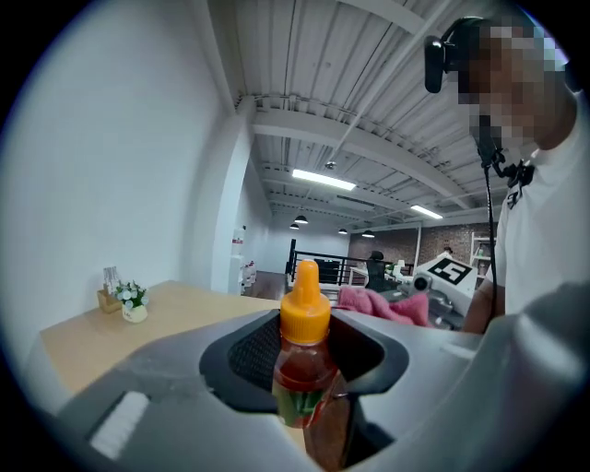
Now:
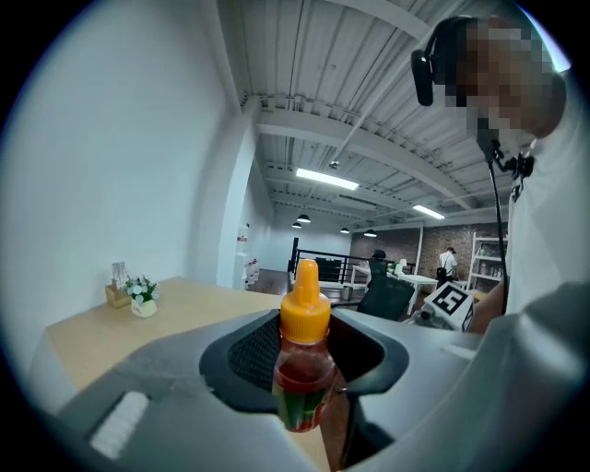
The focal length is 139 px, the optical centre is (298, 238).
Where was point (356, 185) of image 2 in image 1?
[353, 186]
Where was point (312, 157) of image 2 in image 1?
[309, 157]
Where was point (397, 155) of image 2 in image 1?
[395, 154]
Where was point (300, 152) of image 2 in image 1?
[297, 153]
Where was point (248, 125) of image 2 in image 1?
[242, 126]
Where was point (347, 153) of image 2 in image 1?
[343, 153]
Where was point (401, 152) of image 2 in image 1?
[398, 151]
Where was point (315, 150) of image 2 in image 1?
[312, 151]
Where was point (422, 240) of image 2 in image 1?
[420, 240]
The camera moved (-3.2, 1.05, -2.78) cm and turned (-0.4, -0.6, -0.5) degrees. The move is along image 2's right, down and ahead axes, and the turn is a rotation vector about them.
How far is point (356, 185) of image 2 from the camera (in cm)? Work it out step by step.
Match in image 1: (353, 186)
Lens distortion: small
Corrected for the turn = (353, 186) rotated by (0.4, 0.6, 0.5) degrees = (355, 185)
Parallax in x = 355 - 356 = -1 px, too small to triangulate
Estimated depth ≈ 236.8 cm
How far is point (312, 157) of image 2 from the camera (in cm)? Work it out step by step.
Match in image 1: (309, 157)
Lens distortion: too large to triangulate
Estimated depth ≈ 266.7 cm
